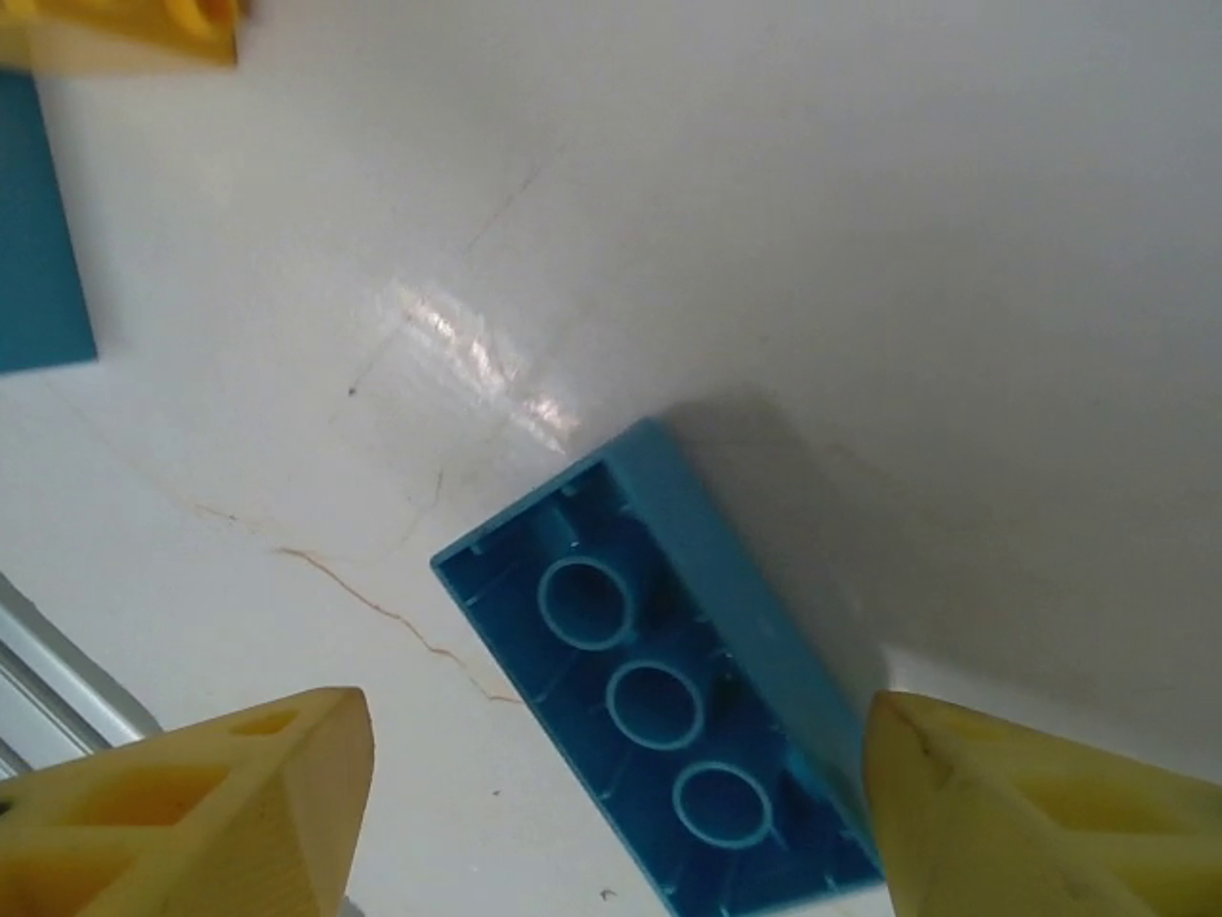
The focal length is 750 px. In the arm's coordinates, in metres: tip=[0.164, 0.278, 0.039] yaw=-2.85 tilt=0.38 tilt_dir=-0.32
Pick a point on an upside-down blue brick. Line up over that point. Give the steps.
Upside-down blue brick: at (669, 709)
Where the gripper would land: (629, 706)
Error right in the image ≈ 0.005 m
Error up in the image ≈ 0.000 m
Image right, in the arm's axes = (cos(yaw), sin(yaw)) = (cos(-2.85), sin(-2.85)) = (-0.958, -0.287)
Image up, in the arm's axes = (-sin(yaw), cos(yaw)) = (0.287, -0.958)
Move = error right * image right + error up * image up = 0.005 * (-0.958, -0.287) + 0.000 * (0.287, -0.958) = (-0.005, -0.001) m
Goal = tip + move = (0.164, 0.278) + (-0.005, -0.001) = (0.159, 0.277) m
Distance to move = sqrt((-0.005)^2 + (-0.001)^2) = 0.005 m
Already lined up (within 0.02 m)? 0.005 < 0.02, so yes
